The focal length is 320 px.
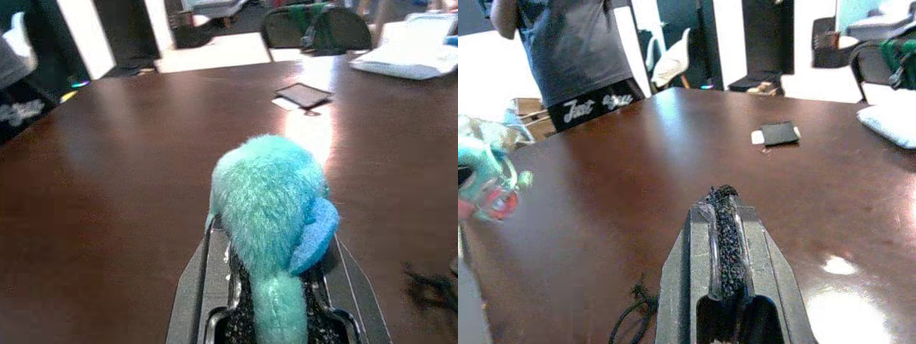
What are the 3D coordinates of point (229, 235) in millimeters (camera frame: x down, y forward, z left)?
(16, 78, 0)

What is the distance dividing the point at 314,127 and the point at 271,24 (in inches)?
30.03

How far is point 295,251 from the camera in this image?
7.0cm

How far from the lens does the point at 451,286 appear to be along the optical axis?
0.23 m

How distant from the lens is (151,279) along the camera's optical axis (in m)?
0.29

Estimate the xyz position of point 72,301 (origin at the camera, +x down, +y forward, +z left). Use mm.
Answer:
(116, 282, 141)

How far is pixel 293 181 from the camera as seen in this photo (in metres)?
0.07

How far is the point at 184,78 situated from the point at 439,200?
573mm

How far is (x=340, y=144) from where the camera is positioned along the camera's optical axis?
1.352 ft

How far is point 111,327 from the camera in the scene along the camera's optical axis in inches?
10.08

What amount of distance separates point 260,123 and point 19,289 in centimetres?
36.6

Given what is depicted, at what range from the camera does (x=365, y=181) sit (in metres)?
0.35

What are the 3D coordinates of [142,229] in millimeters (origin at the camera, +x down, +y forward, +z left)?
(62, 342, 94)

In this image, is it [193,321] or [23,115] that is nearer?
[193,321]

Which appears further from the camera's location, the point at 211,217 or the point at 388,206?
the point at 388,206

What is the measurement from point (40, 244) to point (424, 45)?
25.82 inches

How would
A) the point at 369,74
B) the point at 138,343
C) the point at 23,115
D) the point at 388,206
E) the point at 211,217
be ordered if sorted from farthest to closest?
the point at 23,115
the point at 369,74
the point at 388,206
the point at 138,343
the point at 211,217

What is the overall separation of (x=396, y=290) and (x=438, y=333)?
36 mm

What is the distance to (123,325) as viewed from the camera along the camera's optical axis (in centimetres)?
25.6

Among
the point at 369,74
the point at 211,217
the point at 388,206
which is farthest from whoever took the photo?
the point at 369,74

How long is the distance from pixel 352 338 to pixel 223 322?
0.03m

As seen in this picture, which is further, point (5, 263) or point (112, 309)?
point (5, 263)

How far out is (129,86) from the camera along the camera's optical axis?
745 millimetres
